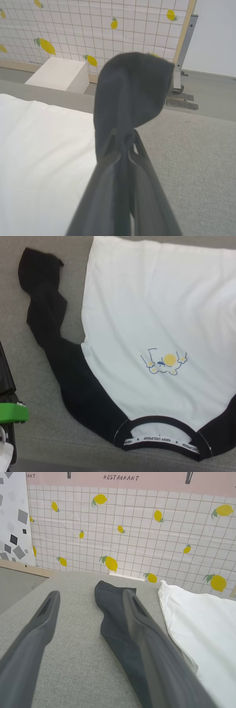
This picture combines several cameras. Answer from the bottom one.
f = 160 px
**Question:** What's the spatial distance between the lemon-print panel at pixel (137, 537) and pixel (82, 488)?
(A) 8.7 inches
(B) 16.1 inches
(C) 29.8 inches
(D) 55.3 inches
**Answer:** B

**Question:** Pixel (134, 608) further away than the lemon-print panel at pixel (137, 537)?
(A) No
(B) Yes
**Answer:** A

**Question:** dist pixel (153, 503) to pixel (134, 608)?
(A) 34.3 inches
(B) 112.6 inches
(C) 62.1 inches
**Answer:** A

**Question:** Depth reading at pixel (235, 487)?
(A) 15.7 inches
(B) 4.2 inches
(C) 30.4 inches
(D) 8.1 inches
**Answer:** C

**Question:** What distance is pixel (153, 503) from the camera at?
(A) 15.3 inches
(B) 33.1 inches
**Answer:** B

**Question:** From this vantage point, how far off is pixel (82, 488)?
(A) 23.3 inches
(B) 33.1 inches
**Answer:** B

**Question:** Compute the depth of pixel (177, 623) in camera coordinates.
(A) 8.5 inches
(B) 5.4 inches
(C) 3.4 inches
(D) 13.6 inches
**Answer:** D

